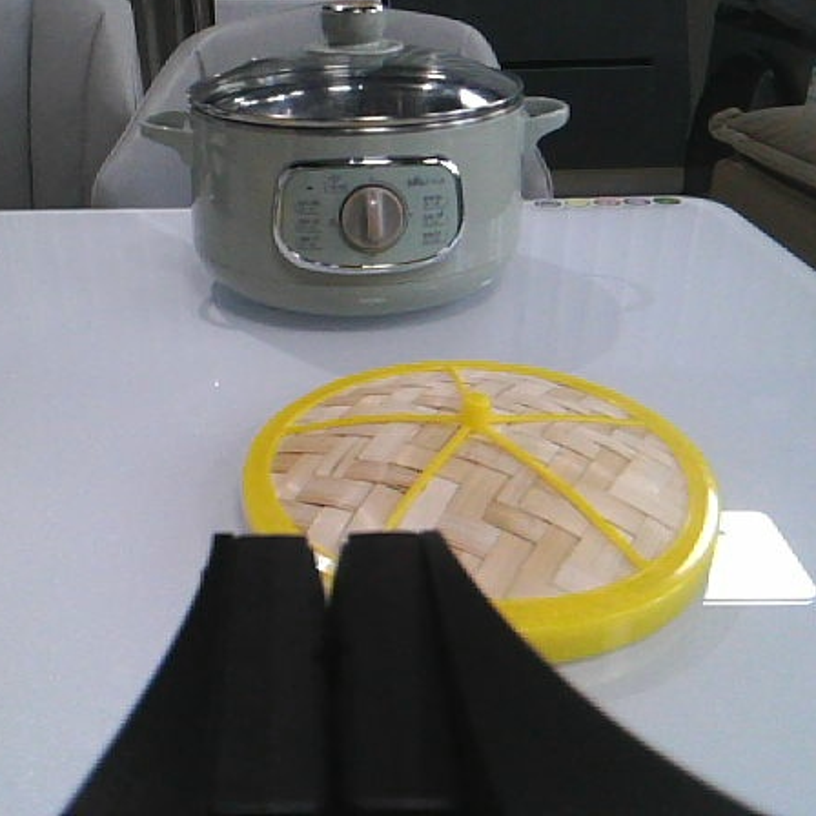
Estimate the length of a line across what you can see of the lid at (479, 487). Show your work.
Physical span ≈ 21.4 cm
Edge pixels: (279, 415), (707, 570)
Apparent span = √((707 - 279)² + (570 - 415)²) = 455 px
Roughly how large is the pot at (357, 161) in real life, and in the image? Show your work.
Physical span ≈ 25.2 cm
Edge pixels: (191, 87), (508, 255)
Apparent span = √((508 - 191)² + (255 - 87)²) = 359 px
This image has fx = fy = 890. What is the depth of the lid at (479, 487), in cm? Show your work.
Distance = focal length · physical span / apparent span = 890 · 21.4 / 455 = 41.9 cm
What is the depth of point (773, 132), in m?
1.500
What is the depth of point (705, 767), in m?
0.301
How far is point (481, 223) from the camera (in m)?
0.597
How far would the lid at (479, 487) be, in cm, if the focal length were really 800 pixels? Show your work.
Distance = focal length · physical span / apparent span = 800 · 21.4 / 455 = 37.6 cm
